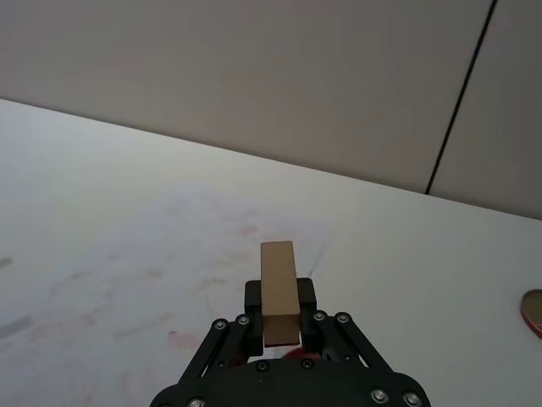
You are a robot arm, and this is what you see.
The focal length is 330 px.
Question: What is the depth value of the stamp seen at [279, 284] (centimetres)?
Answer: 17

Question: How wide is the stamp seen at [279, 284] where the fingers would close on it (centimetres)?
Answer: 2

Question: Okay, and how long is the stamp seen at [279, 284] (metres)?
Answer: 0.05

